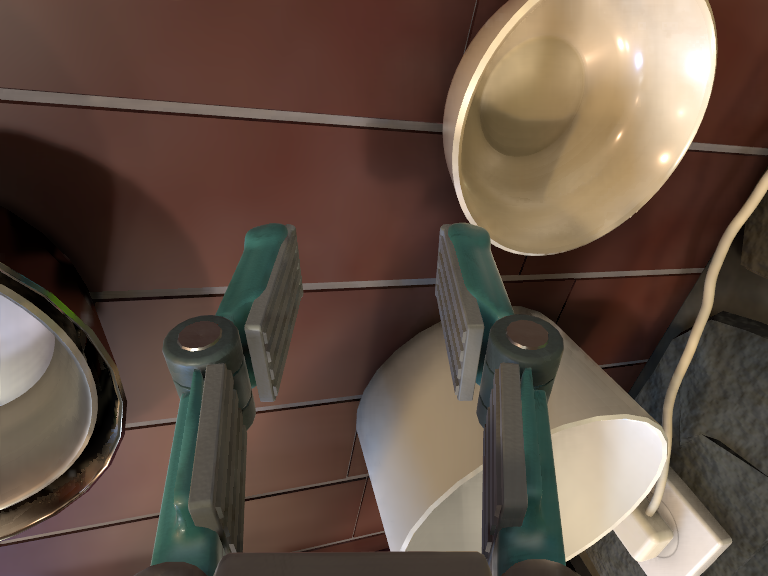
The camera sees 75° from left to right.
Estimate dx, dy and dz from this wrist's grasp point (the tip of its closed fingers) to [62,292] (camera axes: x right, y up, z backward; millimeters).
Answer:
(-111, -2, -44)

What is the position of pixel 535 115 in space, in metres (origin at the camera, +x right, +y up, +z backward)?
(0.075, 0.086, -0.249)

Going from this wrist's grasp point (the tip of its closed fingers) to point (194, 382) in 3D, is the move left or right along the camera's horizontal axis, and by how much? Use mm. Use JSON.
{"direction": "left", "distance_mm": 31}

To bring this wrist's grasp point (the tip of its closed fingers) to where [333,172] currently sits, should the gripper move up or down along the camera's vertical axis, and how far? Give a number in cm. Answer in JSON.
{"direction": "up", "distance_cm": 5.5}

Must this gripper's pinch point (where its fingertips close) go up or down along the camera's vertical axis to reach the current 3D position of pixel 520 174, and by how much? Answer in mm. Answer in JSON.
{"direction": "up", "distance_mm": 59}

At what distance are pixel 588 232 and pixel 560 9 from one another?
0.10 metres

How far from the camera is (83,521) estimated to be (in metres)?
0.33

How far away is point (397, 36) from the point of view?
214mm

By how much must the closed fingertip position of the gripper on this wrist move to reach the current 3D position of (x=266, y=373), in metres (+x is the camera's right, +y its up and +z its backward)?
(-0.022, -0.019, 0.023)

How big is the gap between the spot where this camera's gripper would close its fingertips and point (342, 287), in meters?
0.15

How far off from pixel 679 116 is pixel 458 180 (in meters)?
0.12

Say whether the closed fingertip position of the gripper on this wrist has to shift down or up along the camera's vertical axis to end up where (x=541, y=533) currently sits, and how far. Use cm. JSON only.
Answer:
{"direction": "down", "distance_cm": 3.7}

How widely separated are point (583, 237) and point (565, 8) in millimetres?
103

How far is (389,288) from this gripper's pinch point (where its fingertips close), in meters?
0.16

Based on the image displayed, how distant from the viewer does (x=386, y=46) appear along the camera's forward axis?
21.5cm

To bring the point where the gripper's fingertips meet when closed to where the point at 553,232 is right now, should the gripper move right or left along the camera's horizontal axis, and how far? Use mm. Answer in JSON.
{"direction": "right", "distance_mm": 89}

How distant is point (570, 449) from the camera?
1.267ft

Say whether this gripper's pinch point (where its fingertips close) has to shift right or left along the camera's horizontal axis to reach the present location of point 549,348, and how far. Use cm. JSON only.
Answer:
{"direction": "right", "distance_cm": 3.7}

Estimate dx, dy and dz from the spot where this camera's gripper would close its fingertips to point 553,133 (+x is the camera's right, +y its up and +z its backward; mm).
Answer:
(92, 80, -122)

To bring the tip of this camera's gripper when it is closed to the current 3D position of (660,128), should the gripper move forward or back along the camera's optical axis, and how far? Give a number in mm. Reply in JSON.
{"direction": "forward", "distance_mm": 104}
